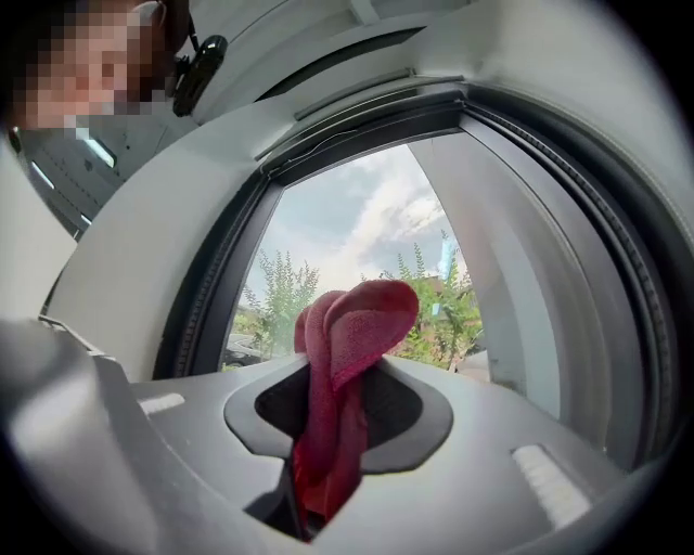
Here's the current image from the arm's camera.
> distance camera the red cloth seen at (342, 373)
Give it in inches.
3.0 inches.
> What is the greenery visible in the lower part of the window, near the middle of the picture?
Those are leafy green plants or bushes growing outside.
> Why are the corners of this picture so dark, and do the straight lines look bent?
It looks like a wide fisheye lens, which darkens the corners and makes the straight edges curve.
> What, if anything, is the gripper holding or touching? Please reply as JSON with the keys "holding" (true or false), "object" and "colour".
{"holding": true, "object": "cloth", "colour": "dark red"}
